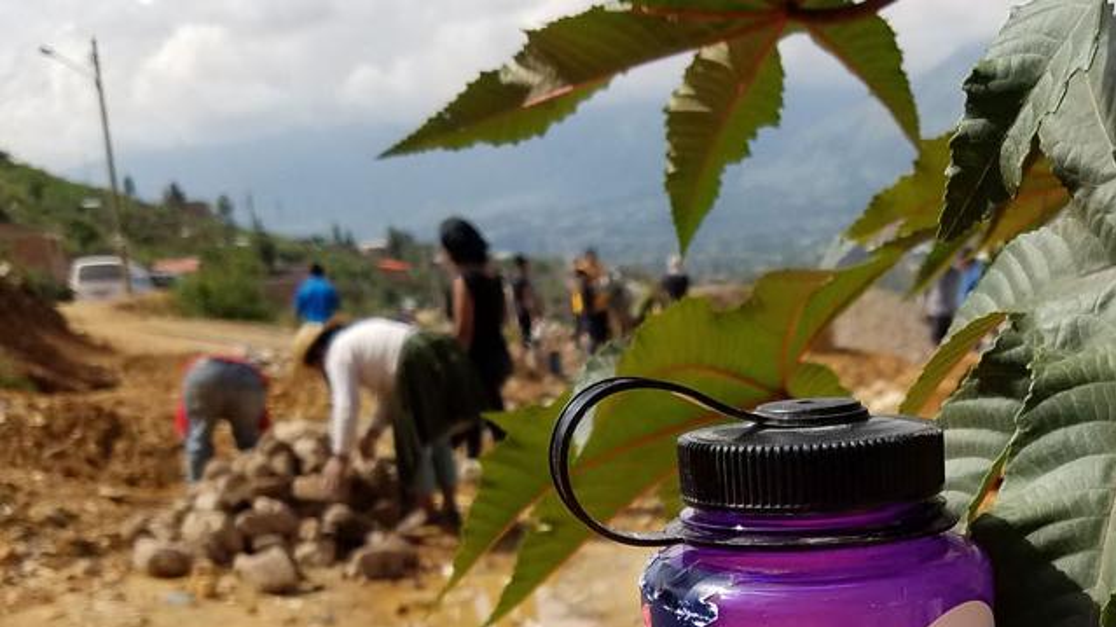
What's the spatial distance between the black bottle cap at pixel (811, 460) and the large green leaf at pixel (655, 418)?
143 millimetres
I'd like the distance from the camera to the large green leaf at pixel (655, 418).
629 millimetres
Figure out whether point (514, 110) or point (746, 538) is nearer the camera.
Point (746, 538)
